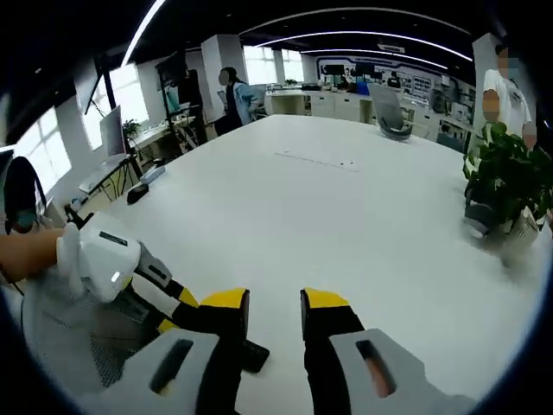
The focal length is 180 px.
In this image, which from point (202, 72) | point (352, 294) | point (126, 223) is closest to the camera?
point (352, 294)

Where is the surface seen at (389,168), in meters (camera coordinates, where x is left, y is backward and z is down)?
(-0.345, -0.464, -0.119)

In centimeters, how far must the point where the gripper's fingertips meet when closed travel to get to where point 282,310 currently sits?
12.8

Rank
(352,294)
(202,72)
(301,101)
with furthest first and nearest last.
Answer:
(202,72)
(301,101)
(352,294)

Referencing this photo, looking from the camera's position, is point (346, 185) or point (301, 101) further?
point (301, 101)

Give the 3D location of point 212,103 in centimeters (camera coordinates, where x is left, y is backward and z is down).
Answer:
(147.3, -365.5, -248.1)

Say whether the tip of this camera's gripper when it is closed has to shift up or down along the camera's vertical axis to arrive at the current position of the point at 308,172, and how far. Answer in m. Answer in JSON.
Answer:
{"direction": "up", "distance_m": 0.151}

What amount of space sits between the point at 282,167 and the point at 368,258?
355mm

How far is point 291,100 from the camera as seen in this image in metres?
2.791

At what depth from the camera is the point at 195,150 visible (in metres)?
0.786

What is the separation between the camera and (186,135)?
2.113m

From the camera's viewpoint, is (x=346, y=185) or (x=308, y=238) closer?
(x=308, y=238)

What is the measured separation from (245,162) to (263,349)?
0.533m

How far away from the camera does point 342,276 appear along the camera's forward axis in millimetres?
249

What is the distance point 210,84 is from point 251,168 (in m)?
4.231

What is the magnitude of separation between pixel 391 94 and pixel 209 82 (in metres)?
3.946

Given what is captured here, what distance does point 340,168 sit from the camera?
0.487 m

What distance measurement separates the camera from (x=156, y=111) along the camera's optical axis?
316.2cm

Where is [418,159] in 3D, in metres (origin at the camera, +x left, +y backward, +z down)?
(-0.524, -0.496, -0.175)

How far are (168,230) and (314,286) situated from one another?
0.340 meters

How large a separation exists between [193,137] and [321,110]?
1.858 m

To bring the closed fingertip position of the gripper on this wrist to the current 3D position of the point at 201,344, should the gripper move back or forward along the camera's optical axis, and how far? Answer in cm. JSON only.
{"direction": "back", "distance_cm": 7.6}

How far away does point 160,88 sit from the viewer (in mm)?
1400

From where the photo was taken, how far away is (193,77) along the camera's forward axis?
1.666 metres

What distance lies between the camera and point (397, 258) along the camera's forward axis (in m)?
0.250

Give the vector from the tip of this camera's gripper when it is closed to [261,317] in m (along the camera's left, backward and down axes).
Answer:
(0.030, -0.089, 0.095)

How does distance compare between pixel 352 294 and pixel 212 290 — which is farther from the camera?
pixel 212 290
